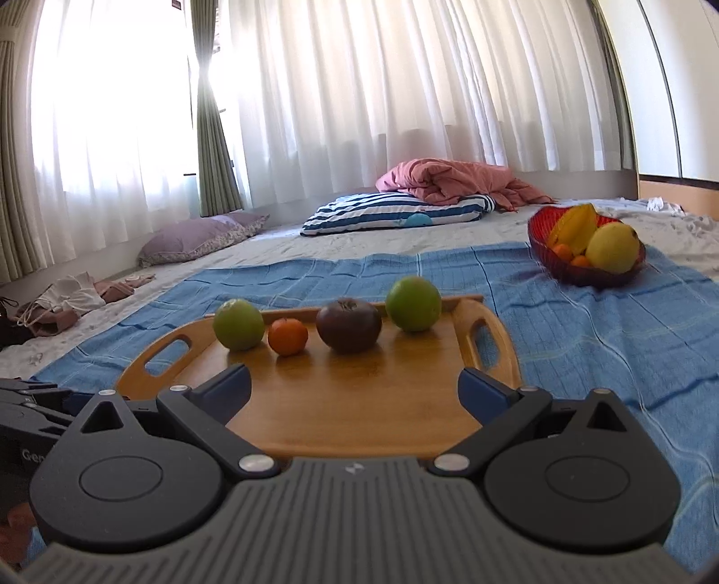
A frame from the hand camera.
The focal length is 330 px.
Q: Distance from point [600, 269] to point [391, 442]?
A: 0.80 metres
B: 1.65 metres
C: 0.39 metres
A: C
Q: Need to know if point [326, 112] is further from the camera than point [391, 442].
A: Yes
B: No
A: A
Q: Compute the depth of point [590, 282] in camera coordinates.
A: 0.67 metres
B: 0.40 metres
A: B
